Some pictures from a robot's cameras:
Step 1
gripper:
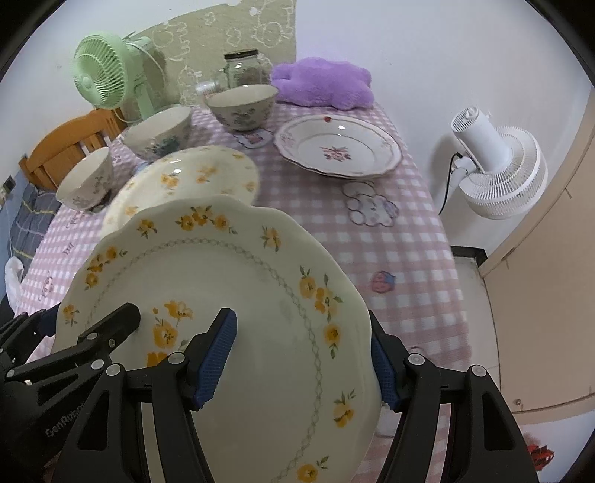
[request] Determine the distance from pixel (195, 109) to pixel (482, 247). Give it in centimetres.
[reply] About 140.1 cm
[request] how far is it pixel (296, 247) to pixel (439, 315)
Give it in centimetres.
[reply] About 16.1 cm
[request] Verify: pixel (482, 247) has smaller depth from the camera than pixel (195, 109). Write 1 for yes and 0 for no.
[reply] 0
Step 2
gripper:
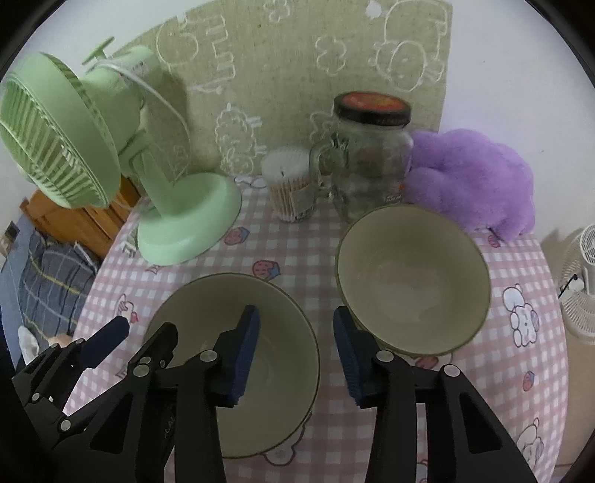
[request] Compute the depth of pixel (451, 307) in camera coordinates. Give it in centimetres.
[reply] About 14.8 cm
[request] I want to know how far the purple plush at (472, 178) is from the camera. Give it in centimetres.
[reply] About 19.5 cm
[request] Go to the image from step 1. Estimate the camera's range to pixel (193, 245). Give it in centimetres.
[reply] About 14.1 cm
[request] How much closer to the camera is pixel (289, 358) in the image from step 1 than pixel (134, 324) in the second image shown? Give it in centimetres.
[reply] 10.8 cm
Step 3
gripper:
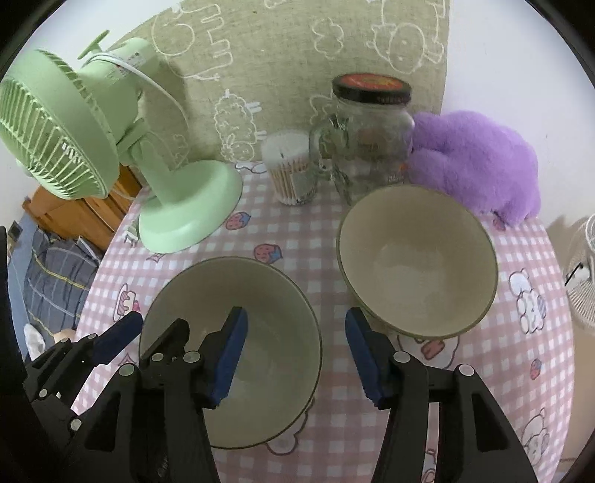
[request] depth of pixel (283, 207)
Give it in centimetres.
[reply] About 27.0 cm
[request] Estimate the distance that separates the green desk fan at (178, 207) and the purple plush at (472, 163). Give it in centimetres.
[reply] About 36.7 cm
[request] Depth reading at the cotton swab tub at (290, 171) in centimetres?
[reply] About 22.6 cm
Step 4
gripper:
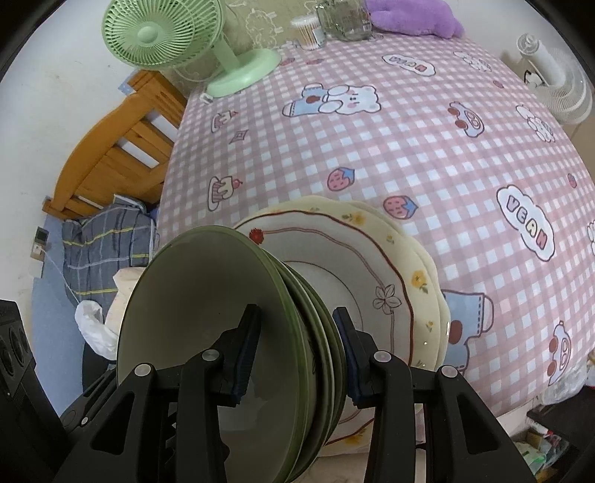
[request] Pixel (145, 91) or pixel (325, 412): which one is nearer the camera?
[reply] Pixel (325, 412)
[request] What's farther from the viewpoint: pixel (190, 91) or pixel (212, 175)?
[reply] Pixel (190, 91)
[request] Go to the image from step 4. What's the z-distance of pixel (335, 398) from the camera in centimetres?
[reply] About 7.6 cm
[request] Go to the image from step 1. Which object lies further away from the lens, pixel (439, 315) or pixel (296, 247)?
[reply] Pixel (439, 315)
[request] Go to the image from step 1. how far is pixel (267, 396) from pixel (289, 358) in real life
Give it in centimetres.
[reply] About 2.5 cm
